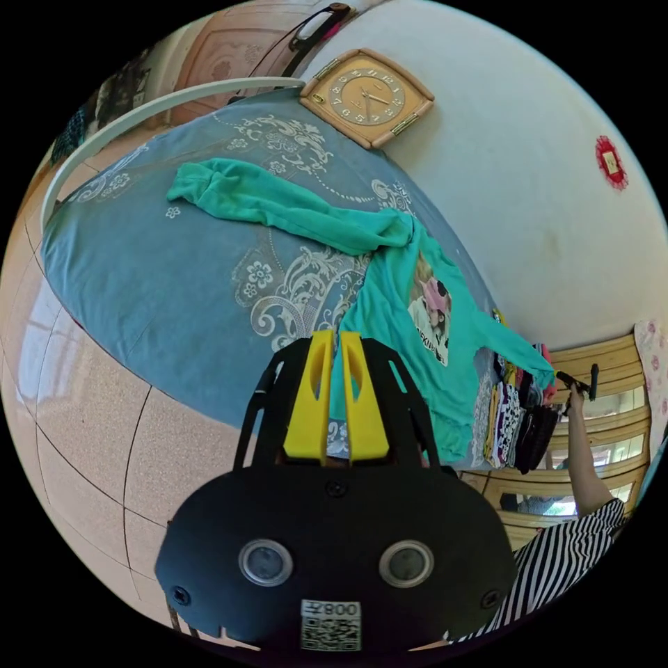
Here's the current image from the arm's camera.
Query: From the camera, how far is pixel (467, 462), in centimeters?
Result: approx. 59.9 centimeters
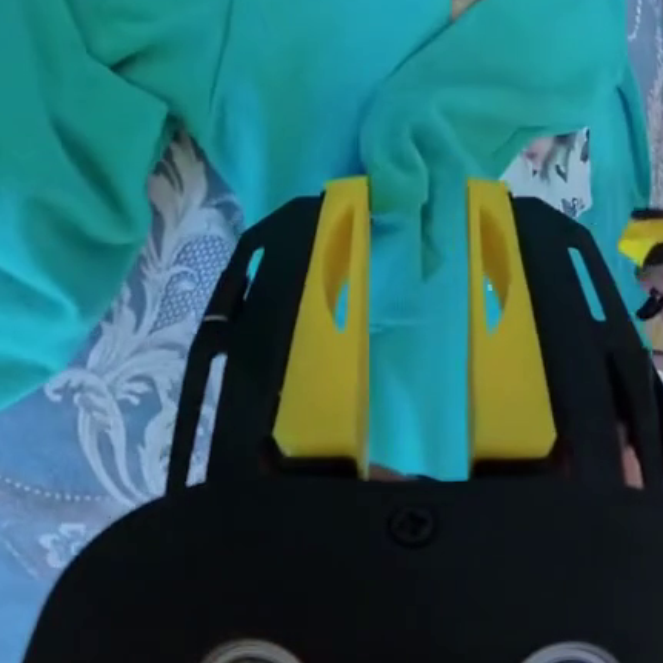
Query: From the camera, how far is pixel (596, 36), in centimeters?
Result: approx. 35.6 centimeters
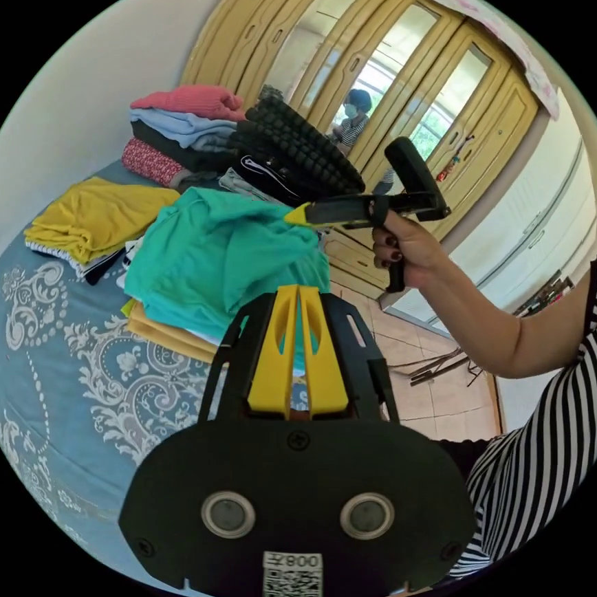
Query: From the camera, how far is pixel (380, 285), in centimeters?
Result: approx. 157.5 centimeters
